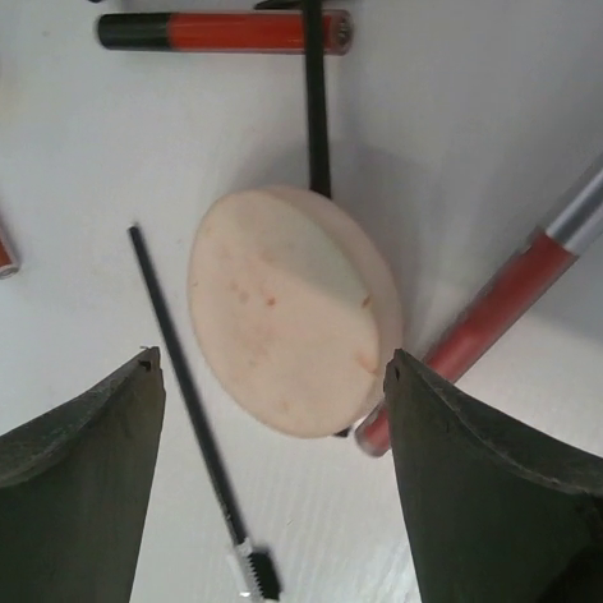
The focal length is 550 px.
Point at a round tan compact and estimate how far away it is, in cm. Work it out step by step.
Pixel: (293, 286)
Opposite edges: (271, 187), (320, 436)
Span in the image = sqrt((320 - 271)^2 + (436 - 187)^2) = 254 px
True span: about 8.4 cm
Distance = focal length * true span / span in the image = 550 * 8.4 / 254 = 18.2 cm
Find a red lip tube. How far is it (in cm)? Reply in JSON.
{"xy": [221, 31], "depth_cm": 18.3}
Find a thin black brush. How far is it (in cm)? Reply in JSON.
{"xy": [262, 580], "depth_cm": 24.0}
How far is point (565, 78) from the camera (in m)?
0.144
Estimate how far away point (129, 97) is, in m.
0.225
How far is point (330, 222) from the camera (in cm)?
16.3
